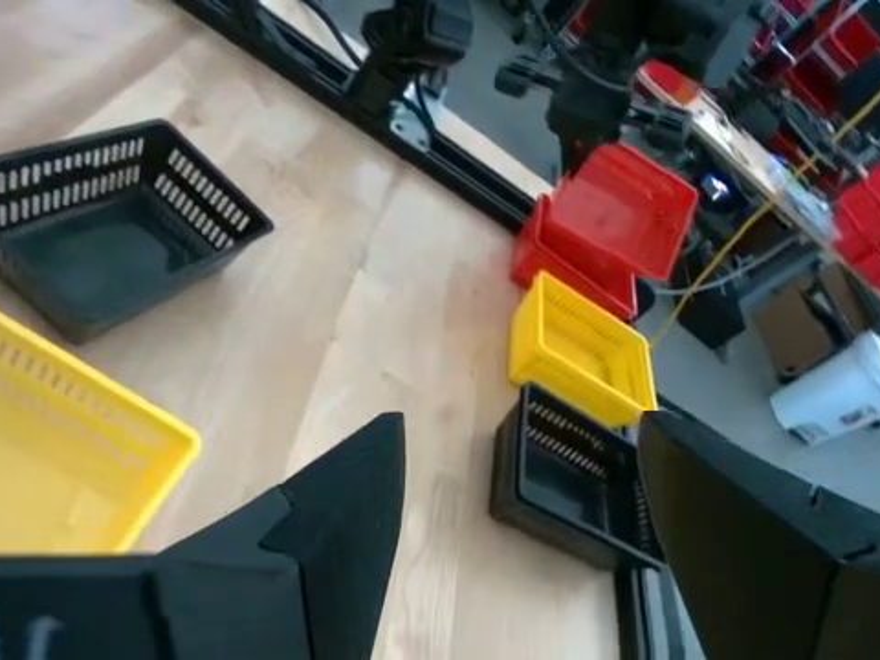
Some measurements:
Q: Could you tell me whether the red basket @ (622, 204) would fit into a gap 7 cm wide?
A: No.
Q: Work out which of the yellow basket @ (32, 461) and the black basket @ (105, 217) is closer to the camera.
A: yellow basket
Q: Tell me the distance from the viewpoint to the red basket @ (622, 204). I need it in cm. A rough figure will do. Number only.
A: 68
